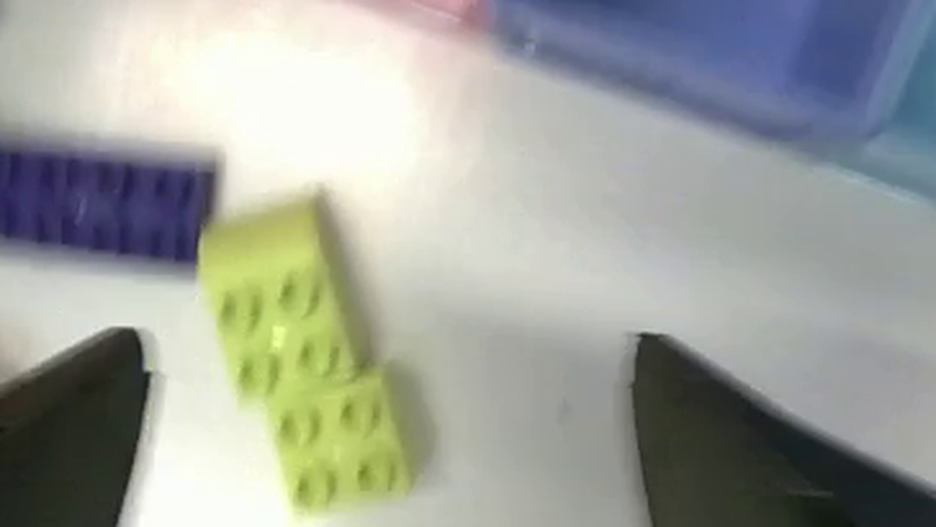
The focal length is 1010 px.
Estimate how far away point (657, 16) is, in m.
0.252
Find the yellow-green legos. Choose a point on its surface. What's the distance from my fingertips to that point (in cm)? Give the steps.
Where the fingertips would meet: at (384, 356), depth ≈ 14.9 cm
Yellow-green legos: at (304, 350), depth ≈ 25.2 cm
Ahead = object depth - fingertip depth = 25.2 - 14.9 = 10.3 cm
Right of the fingertips ≈ -2.4 cm
Down from the fingertips ≈ 1.2 cm
Total distance = √(ahead² + right² + down²) = √(10.3² + (-2.4)² + 1.2²) = 10.6 cm
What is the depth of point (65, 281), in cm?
27.8
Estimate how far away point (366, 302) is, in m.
0.269
